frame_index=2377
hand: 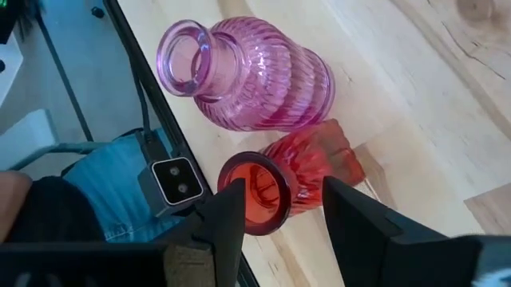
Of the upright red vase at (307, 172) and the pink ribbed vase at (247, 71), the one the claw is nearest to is the upright red vase.
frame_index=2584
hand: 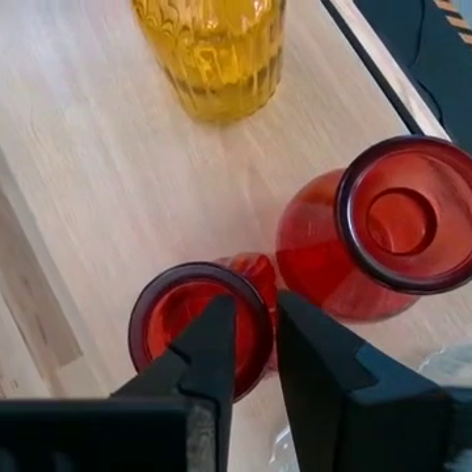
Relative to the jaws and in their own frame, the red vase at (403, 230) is 4.4 centimetres to the right, 1.5 centimetres up and 1.9 centimetres forward.
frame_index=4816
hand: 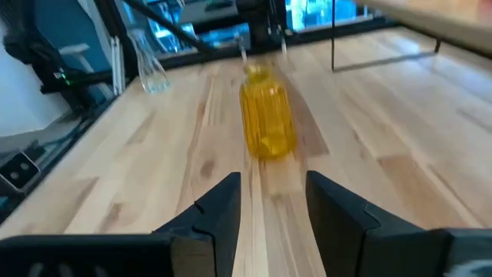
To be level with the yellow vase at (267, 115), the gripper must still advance 17.8 centimetres.
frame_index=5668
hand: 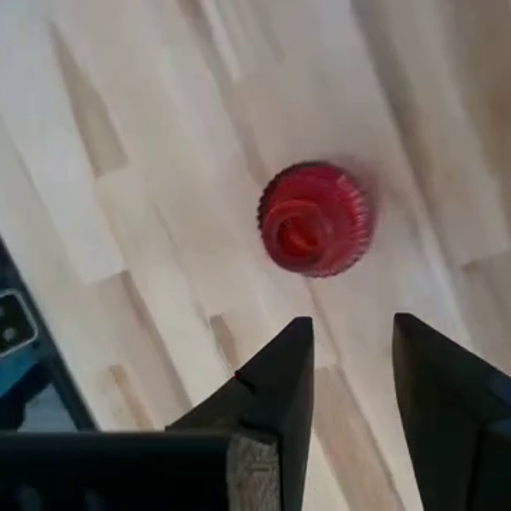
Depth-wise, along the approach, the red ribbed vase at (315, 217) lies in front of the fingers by 9.6 centimetres.
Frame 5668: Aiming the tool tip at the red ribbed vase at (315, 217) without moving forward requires 0.8 centimetres to the left and 0.2 centimetres up.
